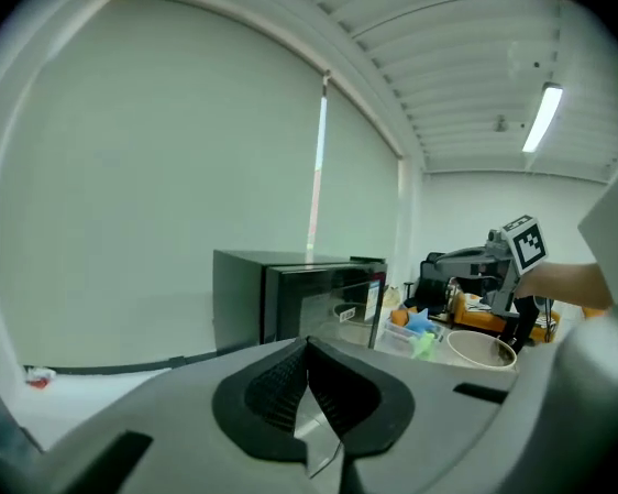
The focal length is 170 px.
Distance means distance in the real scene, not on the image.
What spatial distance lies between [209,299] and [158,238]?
0.368 m

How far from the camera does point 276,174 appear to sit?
899 mm

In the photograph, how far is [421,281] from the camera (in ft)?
7.326

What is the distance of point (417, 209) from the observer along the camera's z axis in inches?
94.11

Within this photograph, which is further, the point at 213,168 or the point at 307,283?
the point at 213,168

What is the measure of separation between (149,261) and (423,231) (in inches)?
141.84

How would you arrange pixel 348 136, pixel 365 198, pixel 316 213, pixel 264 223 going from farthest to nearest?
1. pixel 365 198
2. pixel 348 136
3. pixel 316 213
4. pixel 264 223

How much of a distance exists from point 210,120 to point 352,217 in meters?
1.248

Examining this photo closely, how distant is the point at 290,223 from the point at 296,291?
803 mm

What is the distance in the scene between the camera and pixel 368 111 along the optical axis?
1.481 meters

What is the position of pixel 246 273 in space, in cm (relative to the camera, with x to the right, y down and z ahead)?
(-11.0, 4.7, 28.2)

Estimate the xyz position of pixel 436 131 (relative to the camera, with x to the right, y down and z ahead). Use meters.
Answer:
(1.862, -1.702, 1.838)

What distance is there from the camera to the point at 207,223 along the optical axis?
2.219 ft

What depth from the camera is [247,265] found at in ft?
0.914

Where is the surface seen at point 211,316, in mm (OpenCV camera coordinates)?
(-490, 349, 723)

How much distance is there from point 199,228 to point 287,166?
0.607 metres

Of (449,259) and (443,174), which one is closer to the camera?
(449,259)

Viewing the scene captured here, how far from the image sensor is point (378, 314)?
474 mm

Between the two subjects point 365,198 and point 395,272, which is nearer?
point 365,198

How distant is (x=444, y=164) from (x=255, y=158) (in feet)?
10.959

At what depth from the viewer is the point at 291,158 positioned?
0.960 metres

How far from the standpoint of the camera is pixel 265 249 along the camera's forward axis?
0.903 metres

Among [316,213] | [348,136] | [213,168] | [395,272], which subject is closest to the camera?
[213,168]
